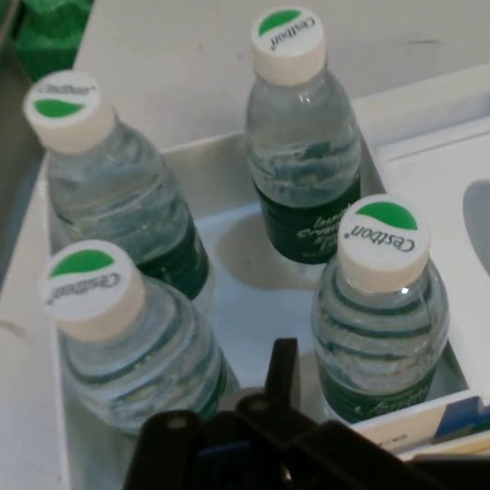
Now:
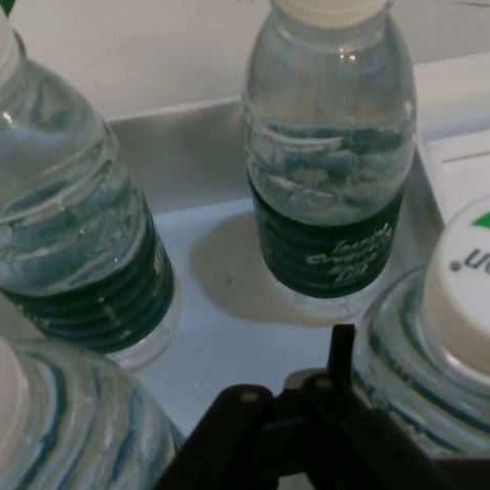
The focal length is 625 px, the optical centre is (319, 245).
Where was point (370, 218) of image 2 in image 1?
[334, 200]
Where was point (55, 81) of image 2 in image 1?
[130, 131]
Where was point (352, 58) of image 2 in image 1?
[308, 100]
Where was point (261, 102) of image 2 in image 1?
[256, 132]
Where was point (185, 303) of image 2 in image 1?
[217, 281]
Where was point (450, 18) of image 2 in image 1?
[403, 50]
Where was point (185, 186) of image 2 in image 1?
[210, 197]
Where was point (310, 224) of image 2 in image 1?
[296, 208]
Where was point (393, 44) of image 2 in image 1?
[333, 89]
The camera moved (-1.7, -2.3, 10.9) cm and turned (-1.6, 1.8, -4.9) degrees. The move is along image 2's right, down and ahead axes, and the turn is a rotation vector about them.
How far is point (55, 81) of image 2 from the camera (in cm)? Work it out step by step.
Match in image 1: (130, 131)
Lens distortion: small
With the camera's turn undone = (130, 131) rotated by (1.6, -1.8, 4.9) degrees = (119, 95)
Disparity in x = 119 - 55 = 64 px
Pixels from centre = 119 - 319 = -200 px
Depth = (focal length * move right - pixels from centre * move ahead) / disparity = (625 * (-1.7) - (-200) * 10.9) / 64 = (-1062.5 - (-2180)) / 64 = 1117.5 / 64 = 17.5 cm
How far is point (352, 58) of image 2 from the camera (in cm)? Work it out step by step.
Match in image 1: (308, 100)
Lens distortion: small
With the camera's turn undone = (308, 100) rotated by (1.6, -1.8, 4.9) degrees = (301, 80)
Disparity in x = 301 - 352 = -51 px
Pixels from centre = 301 - 319 = -18 px
Depth = (focal length * move right - pixels from centre * move ahead) / disparity = (625 * (-1.7) - (-18) * 10.9) / (-51) = (-1062.5 - (-196.2)) / (-51) = -866.3 / (-51) = 17.0 cm
